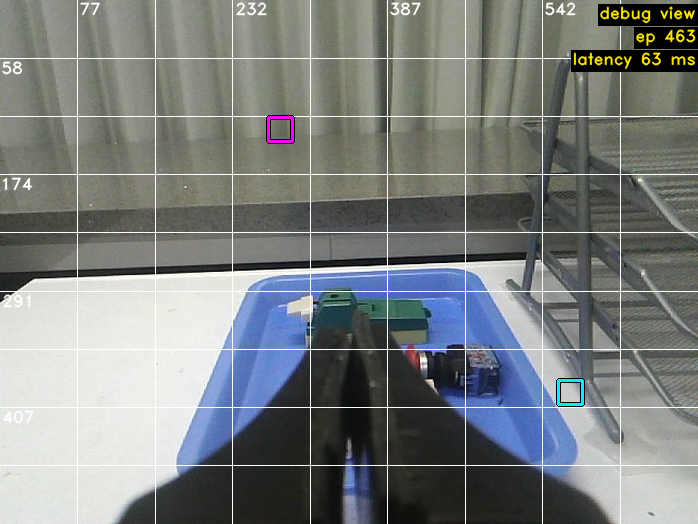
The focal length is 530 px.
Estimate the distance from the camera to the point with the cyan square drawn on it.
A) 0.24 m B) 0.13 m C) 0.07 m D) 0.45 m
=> D)
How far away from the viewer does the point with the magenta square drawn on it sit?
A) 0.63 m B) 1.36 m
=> B)
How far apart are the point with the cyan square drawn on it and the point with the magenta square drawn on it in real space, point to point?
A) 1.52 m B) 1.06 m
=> B)
